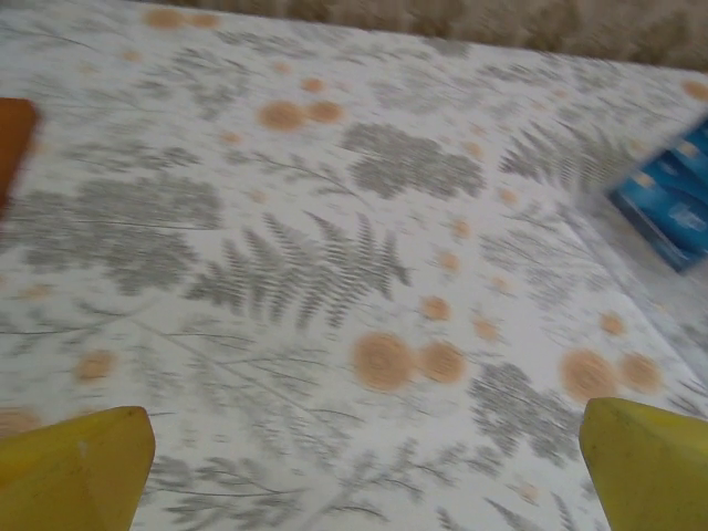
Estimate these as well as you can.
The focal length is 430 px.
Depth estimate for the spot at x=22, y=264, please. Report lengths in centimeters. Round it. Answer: Approx. 28 cm.
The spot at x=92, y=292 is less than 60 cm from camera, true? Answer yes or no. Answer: Yes.
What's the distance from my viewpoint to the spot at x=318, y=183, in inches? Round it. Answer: Approx. 14 in.
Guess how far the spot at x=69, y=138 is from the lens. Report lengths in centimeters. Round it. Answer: Approx. 34 cm.
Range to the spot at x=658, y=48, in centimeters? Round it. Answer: Approx. 52 cm.
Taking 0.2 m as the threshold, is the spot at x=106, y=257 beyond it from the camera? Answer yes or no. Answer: Yes.
